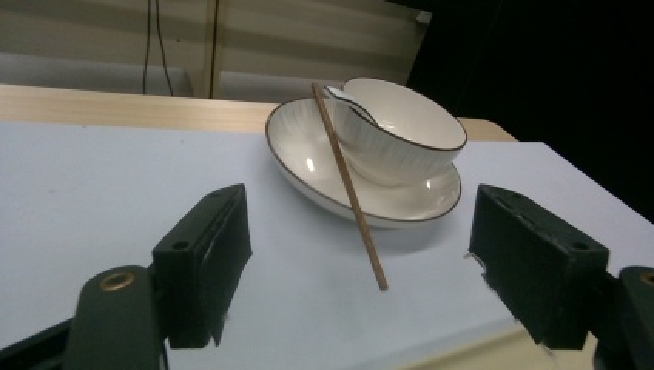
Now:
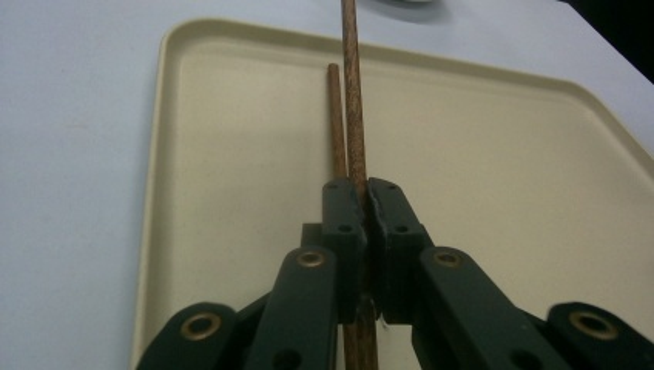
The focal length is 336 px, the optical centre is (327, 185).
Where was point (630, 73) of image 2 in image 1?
[640, 225]
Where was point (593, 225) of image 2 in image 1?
out of view
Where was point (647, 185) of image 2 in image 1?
out of view
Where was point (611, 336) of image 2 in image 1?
on the gripper
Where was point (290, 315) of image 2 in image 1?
on the gripper
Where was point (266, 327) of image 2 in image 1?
on the gripper
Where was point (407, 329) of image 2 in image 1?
out of view
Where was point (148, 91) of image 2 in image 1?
out of view
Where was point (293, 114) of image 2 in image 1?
out of view
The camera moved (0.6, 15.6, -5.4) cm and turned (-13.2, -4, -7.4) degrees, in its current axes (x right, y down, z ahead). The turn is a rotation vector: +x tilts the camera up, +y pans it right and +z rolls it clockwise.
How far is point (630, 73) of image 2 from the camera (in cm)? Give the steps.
In image 1: (640, 225)
Lens distortion: small
Corrected for the turn = (640, 225) rotated by (13.2, 4, 7.4) degrees = (678, 191)
Disparity in y = 191 − 73 = 118 px
Pixels from centre = 191 − 185 = 6 px
Depth = (focal length × move down − pixels from centre × move ahead) ÷ disparity = (336 × 15.6 − 6 × (-5.4)) ÷ 118 = (5241.6 − (-32.4)) ÷ 118 = 5274 ÷ 118 = 44.7 cm
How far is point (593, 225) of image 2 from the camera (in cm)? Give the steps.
In image 1: out of view, so can't triangulate
Depth by eye ≈ 22.6 cm
